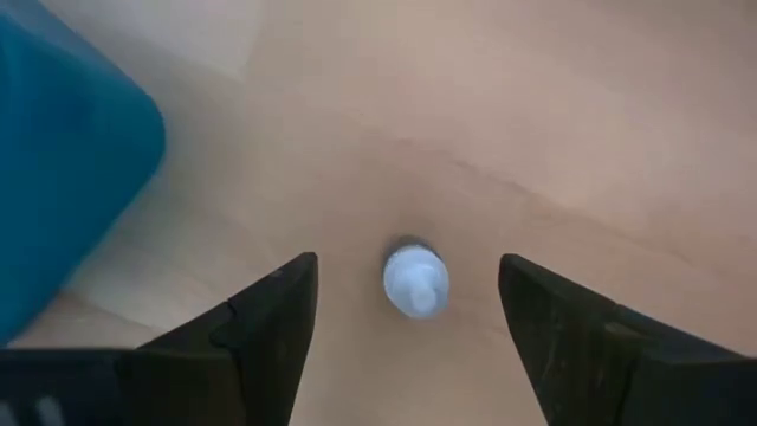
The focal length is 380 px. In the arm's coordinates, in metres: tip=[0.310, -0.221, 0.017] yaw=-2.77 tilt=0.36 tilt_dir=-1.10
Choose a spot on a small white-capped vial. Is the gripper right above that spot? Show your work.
Small white-capped vial: at (415, 281)
Where the gripper would land: (415, 277)
Error right in the image ≈ 0.000 m
Error up in the image ≈ -0.001 m
Image right, in the arm's axes = (cos(yaw), sin(yaw)) = (cos(-2.77), sin(-2.77)) = (-0.932, -0.363)
Image up, in the arm's axes = (-sin(yaw), cos(yaw)) = (0.363, -0.932)
Move = error right * image right + error up * image up = 0.000 * (-0.932, -0.363) + (-0.001) * (0.363, -0.932) = (0.000, 0.001) m
New position = tip + move = (0.310, -0.221) + (0.000, 0.001) = (0.310, -0.220) m
Length of the move = sqrt(0.000^2 + 0.001^2) = 0.001 m
Lined up (within 0.02 m)? 0.001 < 0.02, so yes
